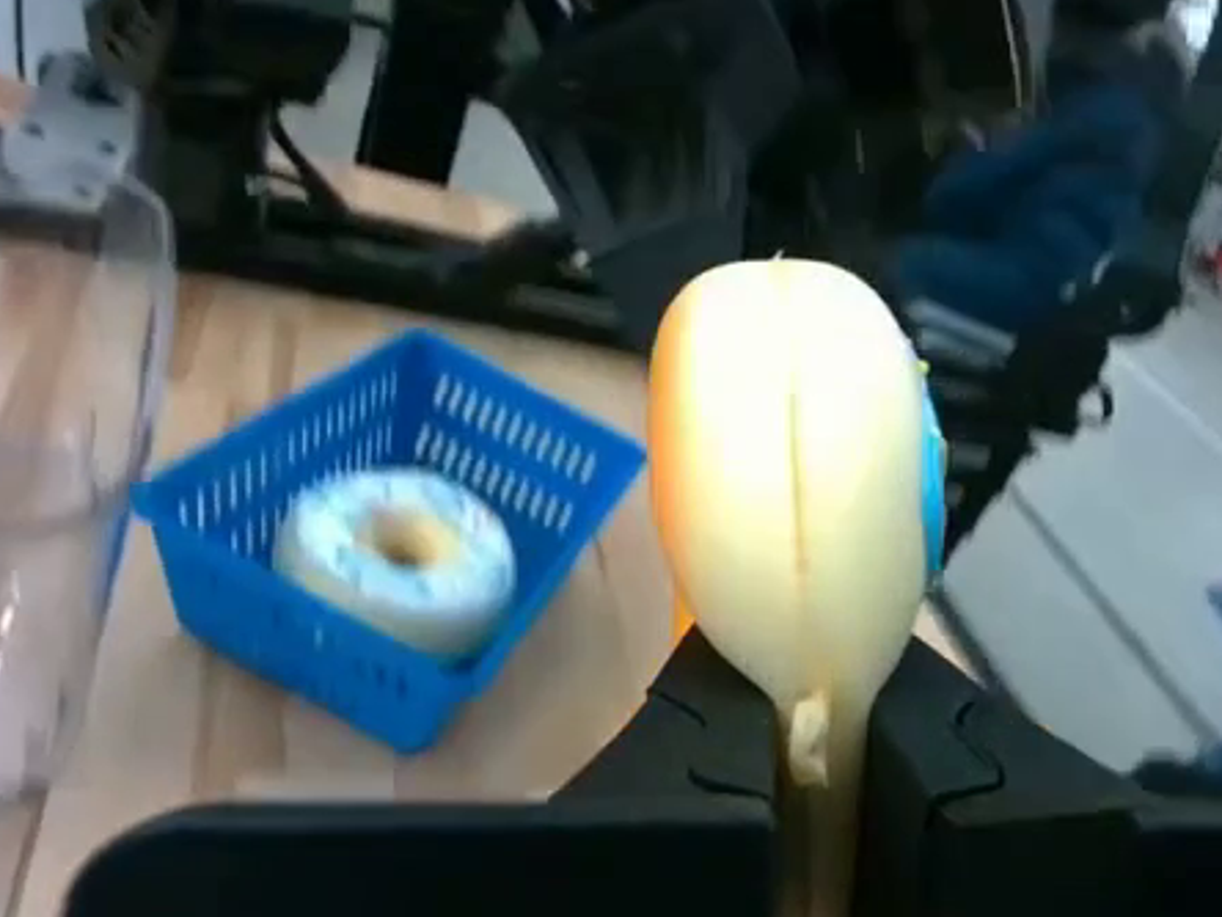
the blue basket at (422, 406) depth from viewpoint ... 375mm
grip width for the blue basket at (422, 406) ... 114mm
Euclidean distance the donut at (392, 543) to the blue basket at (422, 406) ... 81mm
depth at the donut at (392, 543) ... 314mm
